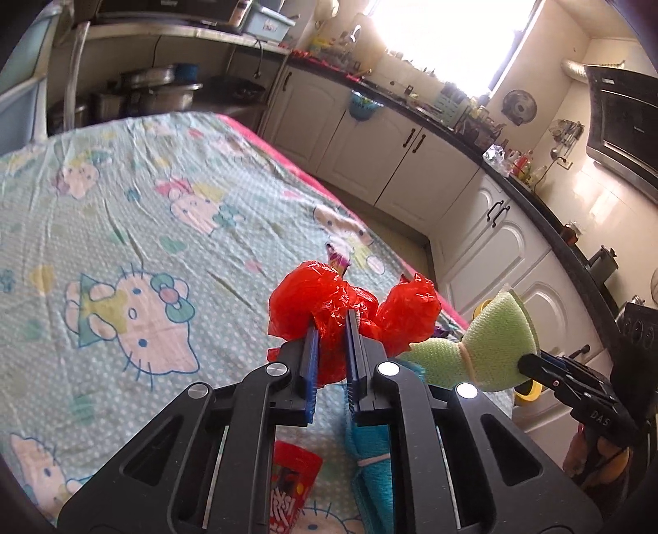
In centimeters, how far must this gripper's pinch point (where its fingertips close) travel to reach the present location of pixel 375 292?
16.7

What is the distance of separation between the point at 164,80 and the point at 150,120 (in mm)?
480

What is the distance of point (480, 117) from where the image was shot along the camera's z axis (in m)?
1.375

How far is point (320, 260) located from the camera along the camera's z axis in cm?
28.2

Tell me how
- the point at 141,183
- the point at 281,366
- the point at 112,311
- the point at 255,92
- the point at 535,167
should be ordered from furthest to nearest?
the point at 535,167 > the point at 255,92 > the point at 141,183 > the point at 112,311 > the point at 281,366

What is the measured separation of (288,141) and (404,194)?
771mm

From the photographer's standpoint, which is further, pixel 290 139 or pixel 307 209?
pixel 290 139

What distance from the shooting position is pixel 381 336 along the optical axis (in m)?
0.135

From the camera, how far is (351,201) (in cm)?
156.9

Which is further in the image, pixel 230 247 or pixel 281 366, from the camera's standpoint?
pixel 230 247

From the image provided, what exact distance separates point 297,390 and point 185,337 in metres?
0.133

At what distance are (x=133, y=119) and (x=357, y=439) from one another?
0.589 meters

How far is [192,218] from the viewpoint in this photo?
0.795 feet

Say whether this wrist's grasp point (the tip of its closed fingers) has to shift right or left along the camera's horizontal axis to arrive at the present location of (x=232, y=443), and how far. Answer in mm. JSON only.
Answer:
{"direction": "left", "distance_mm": 23}

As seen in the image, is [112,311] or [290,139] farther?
[290,139]

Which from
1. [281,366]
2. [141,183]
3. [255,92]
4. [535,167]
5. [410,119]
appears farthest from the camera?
[535,167]

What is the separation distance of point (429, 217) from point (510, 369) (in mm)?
1483

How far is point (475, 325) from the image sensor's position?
0.582 feet

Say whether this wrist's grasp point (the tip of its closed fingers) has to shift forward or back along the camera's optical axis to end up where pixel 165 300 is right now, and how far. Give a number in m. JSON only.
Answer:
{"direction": "forward", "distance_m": 0.041}

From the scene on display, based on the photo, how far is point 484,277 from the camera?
89.3 centimetres

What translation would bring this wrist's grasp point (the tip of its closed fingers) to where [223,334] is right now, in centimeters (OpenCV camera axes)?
(-8.0, 2.1, 4.8)

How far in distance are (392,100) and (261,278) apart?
131.1 centimetres

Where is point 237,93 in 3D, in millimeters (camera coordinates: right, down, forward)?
(-444, -820, 975)

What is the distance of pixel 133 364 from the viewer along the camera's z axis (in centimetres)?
12.6

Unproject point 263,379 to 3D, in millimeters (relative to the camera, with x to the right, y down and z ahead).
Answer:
(-20, 37, 72)

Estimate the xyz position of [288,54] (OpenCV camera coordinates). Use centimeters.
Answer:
(-21.5, -112.5, 102.2)

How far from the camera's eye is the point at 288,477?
0.105 m
